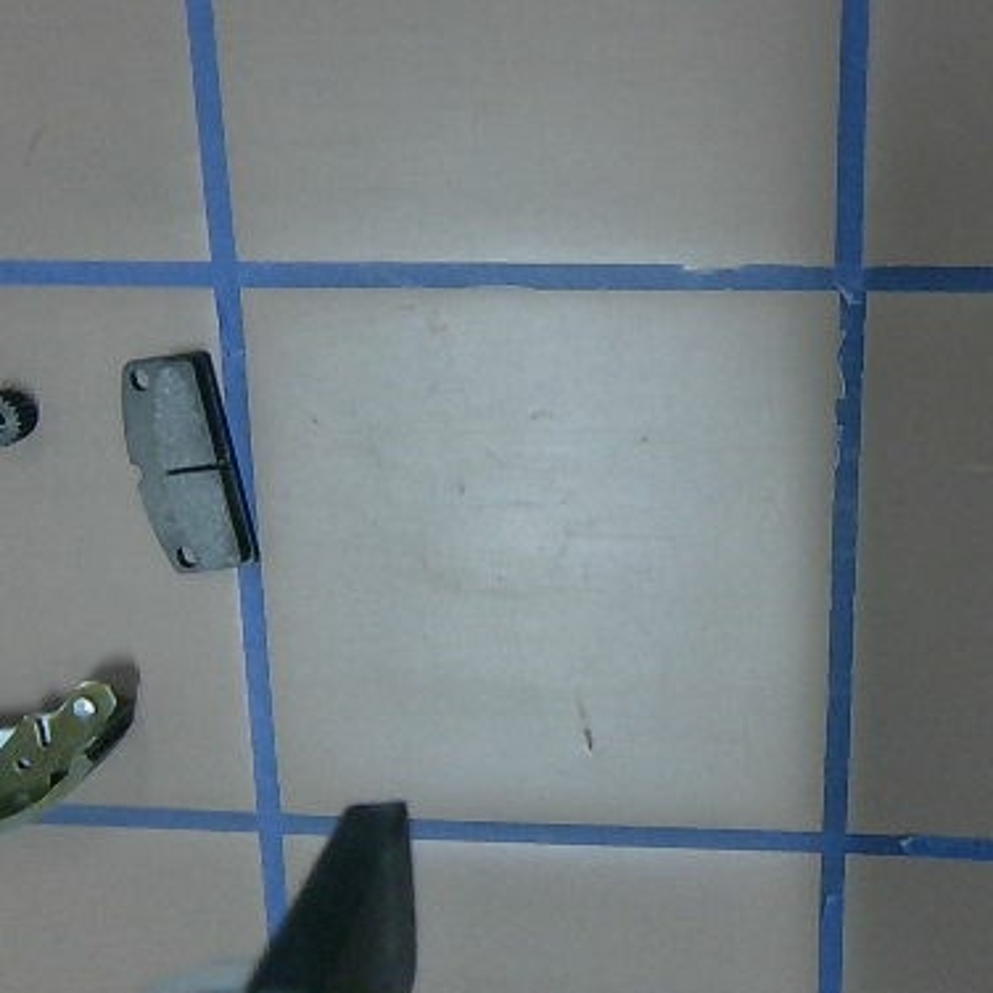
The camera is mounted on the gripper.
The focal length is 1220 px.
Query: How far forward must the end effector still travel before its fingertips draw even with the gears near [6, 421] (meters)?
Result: Around 0.328 m
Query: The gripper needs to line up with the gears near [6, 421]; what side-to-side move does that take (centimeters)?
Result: Left by 28.5 cm
